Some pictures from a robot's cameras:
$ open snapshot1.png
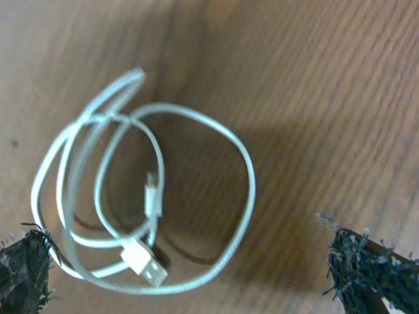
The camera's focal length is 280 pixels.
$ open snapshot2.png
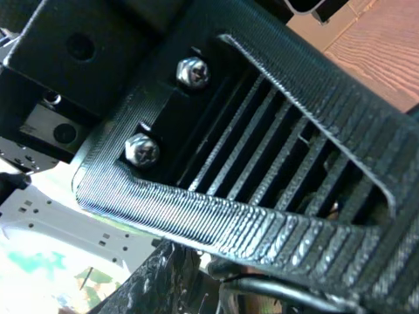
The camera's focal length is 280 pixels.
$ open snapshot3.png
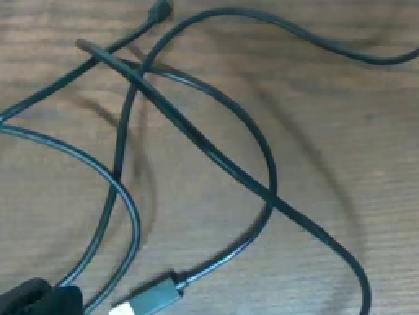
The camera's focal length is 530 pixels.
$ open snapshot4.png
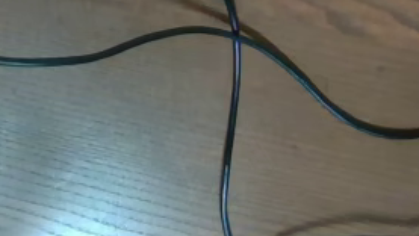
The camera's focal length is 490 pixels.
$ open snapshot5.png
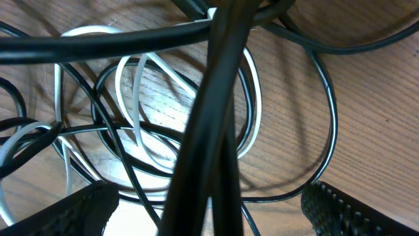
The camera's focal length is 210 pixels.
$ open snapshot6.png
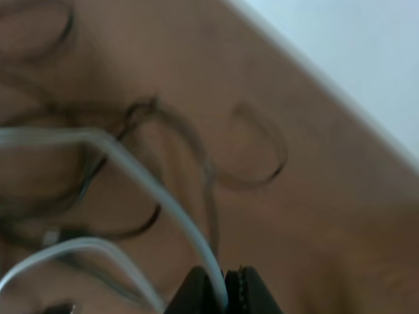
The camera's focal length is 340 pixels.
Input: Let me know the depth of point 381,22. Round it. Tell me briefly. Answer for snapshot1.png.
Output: Looks like 14 cm.
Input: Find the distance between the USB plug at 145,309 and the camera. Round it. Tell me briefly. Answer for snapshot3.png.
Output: Maybe 31 cm.
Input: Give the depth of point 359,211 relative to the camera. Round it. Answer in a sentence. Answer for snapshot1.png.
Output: I'd estimate 13 cm.
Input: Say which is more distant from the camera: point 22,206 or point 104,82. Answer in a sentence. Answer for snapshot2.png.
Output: Point 22,206 is farther.
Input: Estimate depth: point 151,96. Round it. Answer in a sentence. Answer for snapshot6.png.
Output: It's roughly 41 cm from the lens.
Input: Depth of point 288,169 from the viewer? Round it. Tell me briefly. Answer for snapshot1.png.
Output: 14 cm from the camera.
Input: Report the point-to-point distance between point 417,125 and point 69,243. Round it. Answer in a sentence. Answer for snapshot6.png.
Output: I get 73 cm.
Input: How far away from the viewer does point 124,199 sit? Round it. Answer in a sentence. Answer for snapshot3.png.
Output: Its depth is about 32 cm.
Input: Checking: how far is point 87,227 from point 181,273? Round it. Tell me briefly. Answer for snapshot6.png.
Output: Approximately 12 cm.
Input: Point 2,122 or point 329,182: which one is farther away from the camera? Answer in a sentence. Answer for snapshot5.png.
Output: Point 329,182 is further away.
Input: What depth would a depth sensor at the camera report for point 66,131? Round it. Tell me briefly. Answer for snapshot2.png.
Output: 8 cm or so.
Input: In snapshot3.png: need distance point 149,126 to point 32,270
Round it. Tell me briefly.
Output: approx 10 cm
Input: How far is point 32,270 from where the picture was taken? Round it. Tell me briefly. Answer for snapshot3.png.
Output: Roughly 33 cm from the viewpoint.
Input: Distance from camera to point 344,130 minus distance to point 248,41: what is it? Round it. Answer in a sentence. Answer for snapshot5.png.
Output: It's 3 cm farther away.
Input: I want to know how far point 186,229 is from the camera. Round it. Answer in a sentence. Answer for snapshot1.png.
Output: Point 186,229 sits about 15 cm away.
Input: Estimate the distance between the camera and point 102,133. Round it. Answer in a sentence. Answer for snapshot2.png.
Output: Point 102,133 sits about 7 cm away.
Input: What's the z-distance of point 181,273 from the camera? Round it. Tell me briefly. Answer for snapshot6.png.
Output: About 37 cm.
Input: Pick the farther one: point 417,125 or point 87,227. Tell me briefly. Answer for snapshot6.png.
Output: Point 417,125, by depth.
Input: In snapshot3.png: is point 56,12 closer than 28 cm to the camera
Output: nope
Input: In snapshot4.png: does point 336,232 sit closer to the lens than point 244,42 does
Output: nope
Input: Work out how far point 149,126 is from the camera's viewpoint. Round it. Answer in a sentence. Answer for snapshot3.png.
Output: Point 149,126 sits about 34 cm away.
